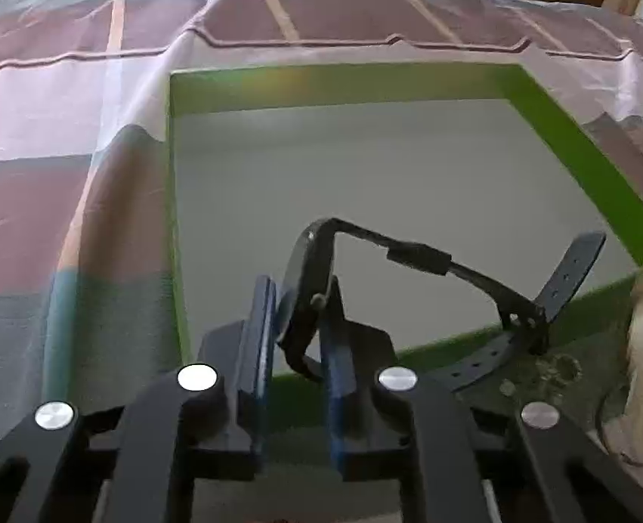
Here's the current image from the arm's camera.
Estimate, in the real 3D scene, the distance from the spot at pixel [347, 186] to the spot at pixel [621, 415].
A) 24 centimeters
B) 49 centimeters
A

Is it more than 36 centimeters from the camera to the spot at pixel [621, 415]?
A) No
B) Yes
A

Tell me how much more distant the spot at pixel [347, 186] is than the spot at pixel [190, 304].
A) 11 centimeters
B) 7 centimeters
B

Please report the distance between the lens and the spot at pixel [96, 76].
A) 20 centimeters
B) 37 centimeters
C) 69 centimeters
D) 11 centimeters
B

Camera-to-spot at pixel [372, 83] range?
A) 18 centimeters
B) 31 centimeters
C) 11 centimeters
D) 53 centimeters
B

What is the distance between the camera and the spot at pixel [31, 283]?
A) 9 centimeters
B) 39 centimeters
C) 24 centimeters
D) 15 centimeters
C

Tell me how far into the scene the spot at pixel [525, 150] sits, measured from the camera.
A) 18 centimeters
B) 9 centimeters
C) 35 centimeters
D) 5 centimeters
C

